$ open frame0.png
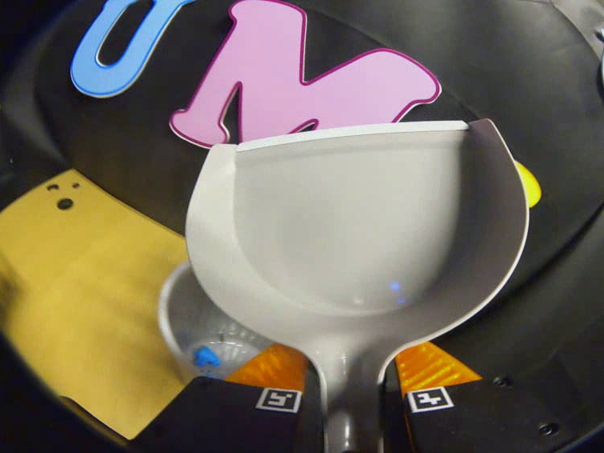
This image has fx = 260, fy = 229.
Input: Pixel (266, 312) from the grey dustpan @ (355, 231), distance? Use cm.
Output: 7.9
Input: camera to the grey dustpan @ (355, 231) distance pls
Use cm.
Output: 15.8
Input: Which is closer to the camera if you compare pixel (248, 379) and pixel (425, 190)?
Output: pixel (248, 379)
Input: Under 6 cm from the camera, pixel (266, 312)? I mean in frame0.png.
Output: No.
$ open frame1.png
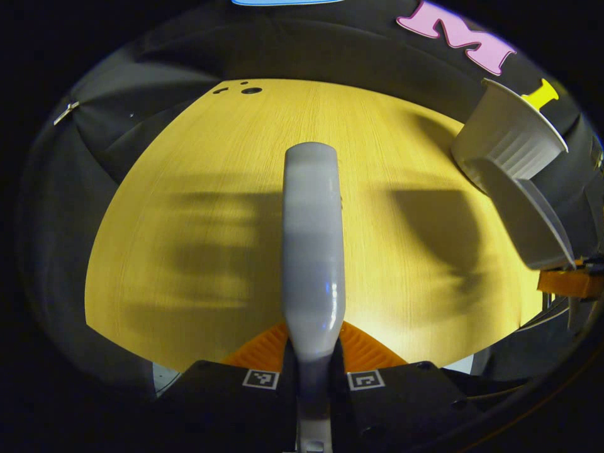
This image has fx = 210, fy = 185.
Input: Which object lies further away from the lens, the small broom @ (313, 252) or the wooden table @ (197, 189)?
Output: wooden table
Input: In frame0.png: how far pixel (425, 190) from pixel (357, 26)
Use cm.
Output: 27.4
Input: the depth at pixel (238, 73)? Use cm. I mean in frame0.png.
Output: 28.4
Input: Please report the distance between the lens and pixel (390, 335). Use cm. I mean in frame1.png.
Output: 16.2
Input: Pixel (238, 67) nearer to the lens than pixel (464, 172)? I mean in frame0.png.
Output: No.
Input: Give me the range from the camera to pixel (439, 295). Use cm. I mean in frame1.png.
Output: 18.2
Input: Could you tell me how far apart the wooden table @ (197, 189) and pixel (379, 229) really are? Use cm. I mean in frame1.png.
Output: 22.7
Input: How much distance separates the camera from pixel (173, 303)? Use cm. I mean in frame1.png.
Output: 16.3
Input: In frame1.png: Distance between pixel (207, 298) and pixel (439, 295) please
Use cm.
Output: 25.3
